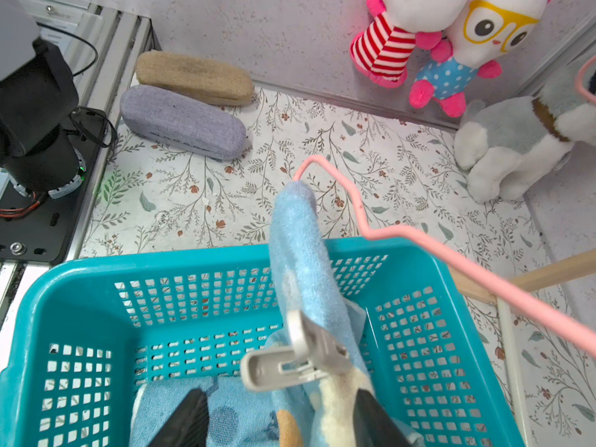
Question: Given a maximum fingertip travel of 12 inches, is the blue towel at x=255, y=435 within reach of the gripper?
Options: Yes | No
Answer: Yes

Question: Across the image, toward the blue towel at x=255, y=435, which way does the teal basket at x=127, y=321 need to go? Left or right?
Options: right | left
Answer: right

Question: Will moving the gripper forward by 2 inches undershoot the teal basket at x=127, y=321 at the fingertips?
Options: No | Yes
Answer: Yes

Question: Which way, up or down in the image, would the blue towel at x=255, y=435 have to slide to end up at the teal basket at x=127, y=321?
Options: up | down
Answer: up

